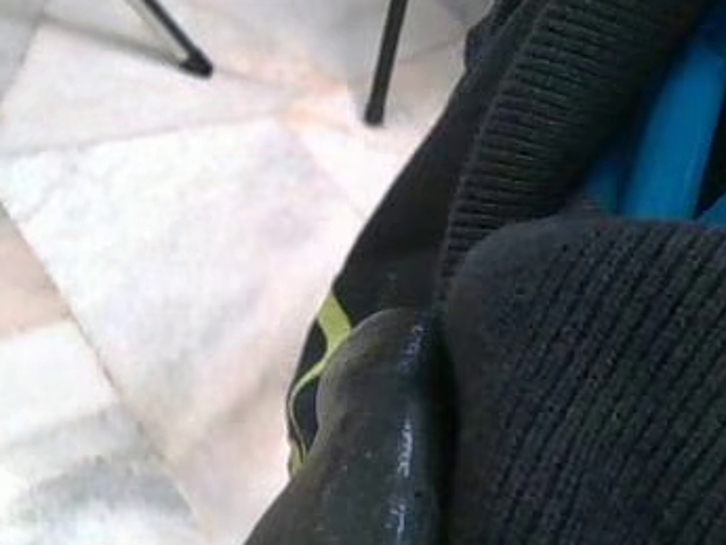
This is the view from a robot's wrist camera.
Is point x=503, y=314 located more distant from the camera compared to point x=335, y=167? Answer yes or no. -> No.
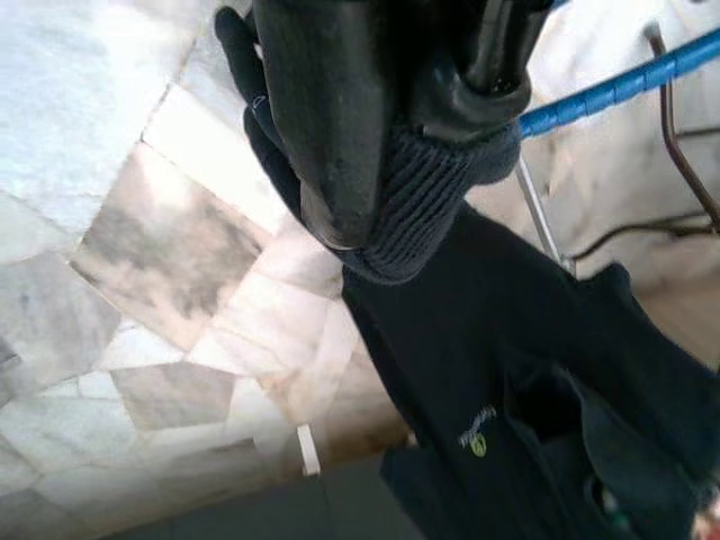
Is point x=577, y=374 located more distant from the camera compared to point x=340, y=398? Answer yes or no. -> No.
